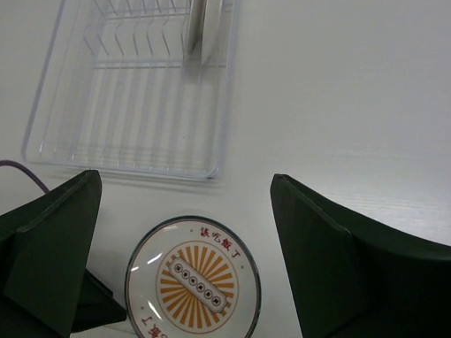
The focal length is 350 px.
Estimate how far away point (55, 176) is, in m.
0.63
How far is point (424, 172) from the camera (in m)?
0.46
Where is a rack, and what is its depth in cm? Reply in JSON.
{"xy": [126, 103], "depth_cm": 63.0}
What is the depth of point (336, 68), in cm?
54.0
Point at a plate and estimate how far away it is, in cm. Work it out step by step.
Pixel: (192, 275)
Edge pixels: (126, 276), (258, 276)
Size in pixels = 258 - 126 = 132 px
True size ≈ 20.0 cm
Depth = focal length × true size / size in pixels = 350 × 20.0 / 132 = 53.0 cm
